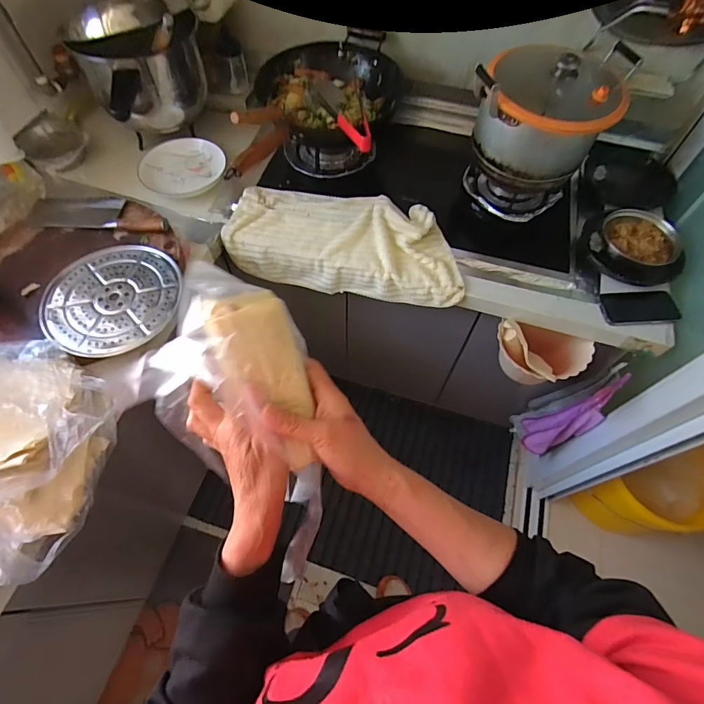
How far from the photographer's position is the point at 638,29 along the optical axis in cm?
76.5

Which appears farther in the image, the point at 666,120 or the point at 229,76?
the point at 229,76

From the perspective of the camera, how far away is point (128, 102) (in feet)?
2.575

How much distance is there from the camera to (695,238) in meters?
0.873

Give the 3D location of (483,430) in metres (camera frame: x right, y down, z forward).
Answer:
(0.474, 0.282, 1.472)

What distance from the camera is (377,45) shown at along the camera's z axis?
38.28 inches

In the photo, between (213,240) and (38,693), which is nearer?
(213,240)

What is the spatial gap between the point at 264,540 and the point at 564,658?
224mm

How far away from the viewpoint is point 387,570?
51.55 inches

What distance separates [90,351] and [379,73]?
888mm

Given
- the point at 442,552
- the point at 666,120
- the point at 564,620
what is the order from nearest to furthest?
the point at 564,620 < the point at 442,552 < the point at 666,120

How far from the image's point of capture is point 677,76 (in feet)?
2.917

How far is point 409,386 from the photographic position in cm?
137.9

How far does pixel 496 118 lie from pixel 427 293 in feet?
1.142

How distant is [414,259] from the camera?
2.836 ft

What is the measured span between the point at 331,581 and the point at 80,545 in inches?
32.50

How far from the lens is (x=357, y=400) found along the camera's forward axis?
161.8cm

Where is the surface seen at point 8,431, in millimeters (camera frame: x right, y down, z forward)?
(-536, 124, 636)

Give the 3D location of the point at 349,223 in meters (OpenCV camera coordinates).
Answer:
(-0.005, -0.288, 0.915)

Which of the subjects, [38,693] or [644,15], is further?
[38,693]

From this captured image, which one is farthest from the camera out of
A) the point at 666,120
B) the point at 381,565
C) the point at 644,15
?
the point at 381,565

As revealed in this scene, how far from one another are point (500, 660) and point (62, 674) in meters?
1.627

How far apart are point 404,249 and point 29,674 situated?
1.629m
